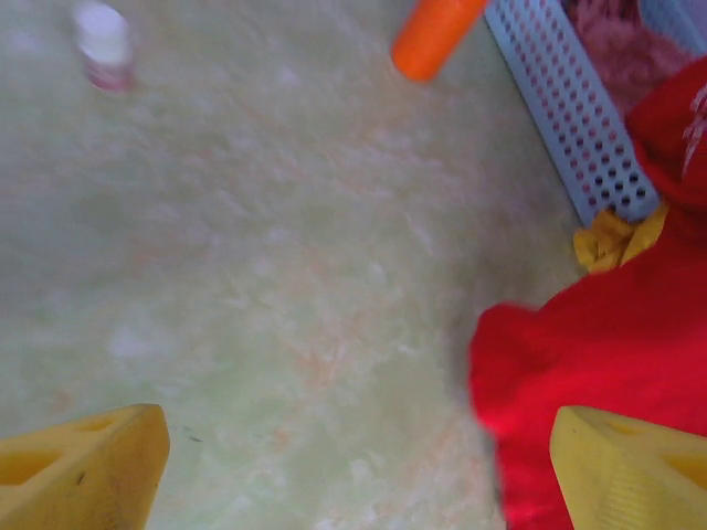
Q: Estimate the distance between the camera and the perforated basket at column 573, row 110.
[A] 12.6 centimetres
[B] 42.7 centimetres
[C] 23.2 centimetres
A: [B] 42.7 centimetres
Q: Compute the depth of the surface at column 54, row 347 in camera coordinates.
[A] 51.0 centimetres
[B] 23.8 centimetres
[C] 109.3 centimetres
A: [B] 23.8 centimetres
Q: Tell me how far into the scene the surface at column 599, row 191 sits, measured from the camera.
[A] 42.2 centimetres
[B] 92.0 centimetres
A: [A] 42.2 centimetres
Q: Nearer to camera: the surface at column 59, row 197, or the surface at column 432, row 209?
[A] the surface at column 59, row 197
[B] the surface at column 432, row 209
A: [A] the surface at column 59, row 197
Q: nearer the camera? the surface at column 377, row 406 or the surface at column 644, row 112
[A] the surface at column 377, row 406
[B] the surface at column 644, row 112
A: [A] the surface at column 377, row 406
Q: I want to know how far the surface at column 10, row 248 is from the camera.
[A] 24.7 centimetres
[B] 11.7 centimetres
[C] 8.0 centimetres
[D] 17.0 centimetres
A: [A] 24.7 centimetres
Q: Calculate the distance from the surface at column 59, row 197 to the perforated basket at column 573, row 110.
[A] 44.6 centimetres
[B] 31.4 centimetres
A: [A] 44.6 centimetres
